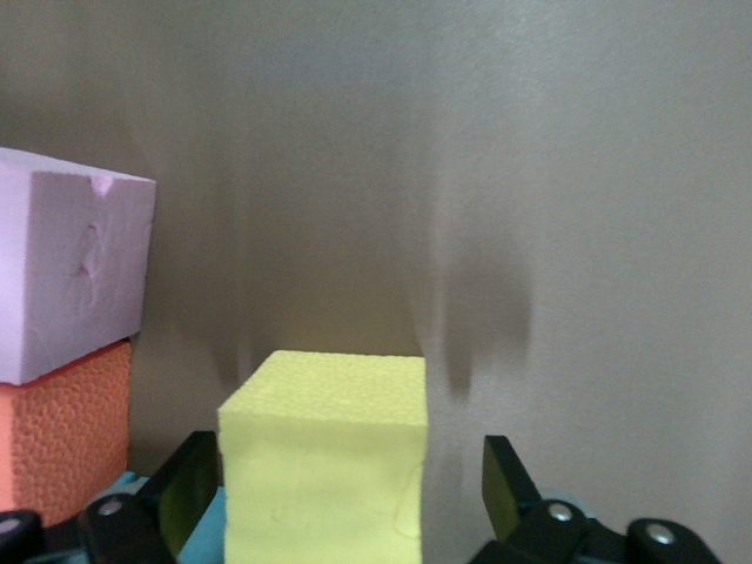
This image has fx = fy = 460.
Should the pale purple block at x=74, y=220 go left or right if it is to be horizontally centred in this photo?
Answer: right
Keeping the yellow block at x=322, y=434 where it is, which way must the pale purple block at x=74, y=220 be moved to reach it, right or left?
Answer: right
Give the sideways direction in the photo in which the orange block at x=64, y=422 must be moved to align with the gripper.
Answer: right
